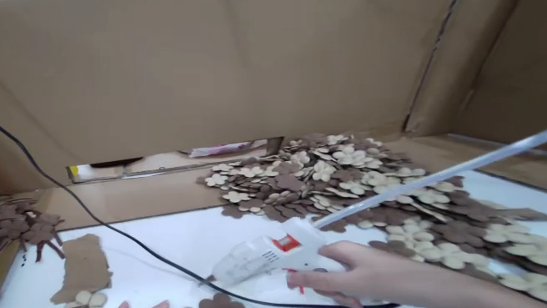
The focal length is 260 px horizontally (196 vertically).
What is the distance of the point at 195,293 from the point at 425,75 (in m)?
0.738

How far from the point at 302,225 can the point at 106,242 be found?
282 mm

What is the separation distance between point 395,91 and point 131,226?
672 millimetres

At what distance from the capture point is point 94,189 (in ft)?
1.498

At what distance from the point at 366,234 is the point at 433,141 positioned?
529 mm

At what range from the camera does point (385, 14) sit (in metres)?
0.627

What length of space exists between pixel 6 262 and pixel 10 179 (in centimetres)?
25.6

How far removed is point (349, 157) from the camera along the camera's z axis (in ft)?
1.817

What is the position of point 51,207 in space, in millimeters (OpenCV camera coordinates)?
(-396, 132, 370)

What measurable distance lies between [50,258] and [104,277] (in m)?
0.105

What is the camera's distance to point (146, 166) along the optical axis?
57.8 cm

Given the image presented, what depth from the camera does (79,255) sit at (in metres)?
0.289

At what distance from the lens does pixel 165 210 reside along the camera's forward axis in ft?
1.376

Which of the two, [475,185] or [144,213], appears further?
[475,185]

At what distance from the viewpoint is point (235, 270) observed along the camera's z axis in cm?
24.6

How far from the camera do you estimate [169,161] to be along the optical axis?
60.6 centimetres

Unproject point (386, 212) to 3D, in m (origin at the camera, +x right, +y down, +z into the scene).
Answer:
(0.141, 0.112, 0.455)

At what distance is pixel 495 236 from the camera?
43.2 cm

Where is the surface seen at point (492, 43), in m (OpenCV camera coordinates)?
(0.405, -0.295, 0.787)
